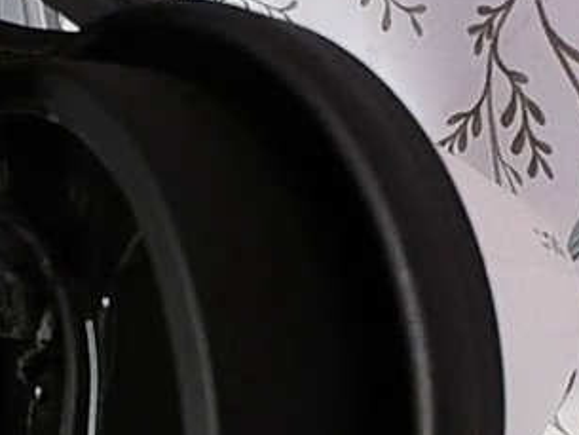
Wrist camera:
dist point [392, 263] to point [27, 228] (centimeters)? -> 3.3 cm.
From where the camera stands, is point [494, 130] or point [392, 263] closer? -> Point [392, 263].
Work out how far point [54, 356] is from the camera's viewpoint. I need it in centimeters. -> 5.8 cm.
